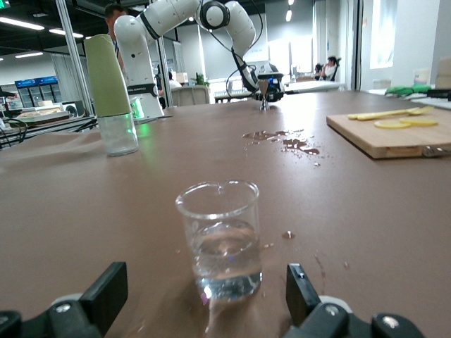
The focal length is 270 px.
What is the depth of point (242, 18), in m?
1.075
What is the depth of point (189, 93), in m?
2.698
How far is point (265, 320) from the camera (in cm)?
14.4
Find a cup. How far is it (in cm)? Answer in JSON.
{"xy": [210, 208], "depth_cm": 19.1}
